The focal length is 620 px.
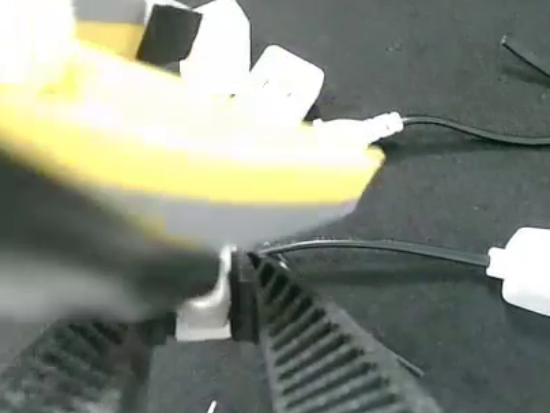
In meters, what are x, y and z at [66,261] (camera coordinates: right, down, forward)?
(-0.026, 0.007, 0.075)

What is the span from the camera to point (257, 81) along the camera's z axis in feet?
0.91

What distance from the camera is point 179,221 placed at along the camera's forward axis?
0.08 m

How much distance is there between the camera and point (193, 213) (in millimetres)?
79

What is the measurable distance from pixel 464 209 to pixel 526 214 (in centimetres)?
2.5

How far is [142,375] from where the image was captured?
3.92 inches

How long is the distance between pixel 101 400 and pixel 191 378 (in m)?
0.15

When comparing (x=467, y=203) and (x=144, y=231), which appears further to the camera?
(x=467, y=203)

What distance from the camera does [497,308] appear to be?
9.80 inches

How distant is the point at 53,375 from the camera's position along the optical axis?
91 mm

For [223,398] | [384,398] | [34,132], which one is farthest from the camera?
[223,398]

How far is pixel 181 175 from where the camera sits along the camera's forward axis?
0.07 meters

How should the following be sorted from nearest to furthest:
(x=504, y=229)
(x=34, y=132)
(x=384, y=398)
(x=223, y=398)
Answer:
1. (x=34, y=132)
2. (x=384, y=398)
3. (x=223, y=398)
4. (x=504, y=229)

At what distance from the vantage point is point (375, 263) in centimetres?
25.8

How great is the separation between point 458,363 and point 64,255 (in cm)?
19.6

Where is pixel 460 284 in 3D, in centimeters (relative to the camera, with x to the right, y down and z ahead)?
(7.4, 3.1, 25.4)

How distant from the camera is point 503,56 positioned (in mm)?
314

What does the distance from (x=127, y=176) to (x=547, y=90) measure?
27.9 cm

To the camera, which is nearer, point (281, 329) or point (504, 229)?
point (281, 329)

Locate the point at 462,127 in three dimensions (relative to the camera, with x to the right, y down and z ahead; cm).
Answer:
(8.5, -3.6, 28.6)

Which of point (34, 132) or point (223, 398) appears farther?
point (223, 398)

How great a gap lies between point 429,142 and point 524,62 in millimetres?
71

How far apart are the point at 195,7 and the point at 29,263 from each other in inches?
11.12
